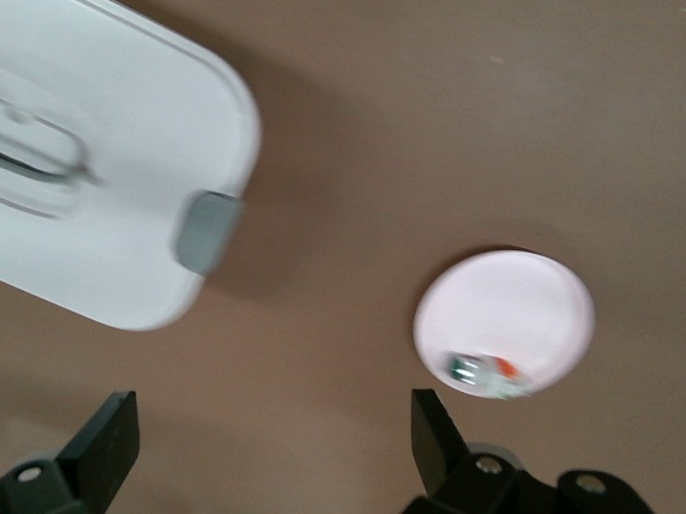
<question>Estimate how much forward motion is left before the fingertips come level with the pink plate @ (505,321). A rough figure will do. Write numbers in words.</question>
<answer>thirty-five centimetres</answer>
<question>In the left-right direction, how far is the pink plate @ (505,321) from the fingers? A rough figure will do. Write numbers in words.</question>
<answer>right twenty-four centimetres</answer>
